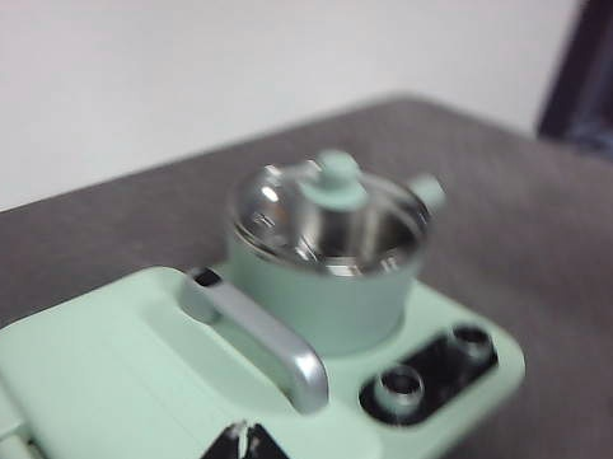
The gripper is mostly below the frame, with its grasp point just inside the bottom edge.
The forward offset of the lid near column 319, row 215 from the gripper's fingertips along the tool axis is thirty-three centimetres.
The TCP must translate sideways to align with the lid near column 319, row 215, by six centimetres to the right.
